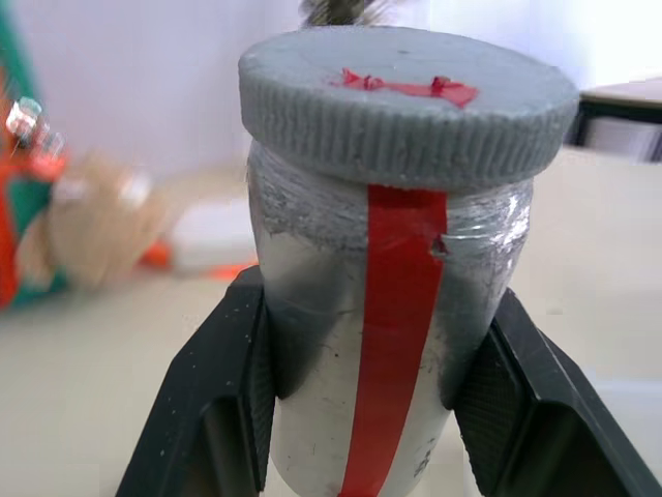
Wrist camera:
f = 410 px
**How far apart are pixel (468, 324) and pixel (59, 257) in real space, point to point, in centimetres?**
About 29 centimetres apart.

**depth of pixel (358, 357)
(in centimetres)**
6 centimetres from the camera.

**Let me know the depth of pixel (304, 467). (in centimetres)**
Maybe 9 centimetres.

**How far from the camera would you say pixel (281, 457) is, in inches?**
Looks like 4 inches.

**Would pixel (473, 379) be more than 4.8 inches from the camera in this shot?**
No.

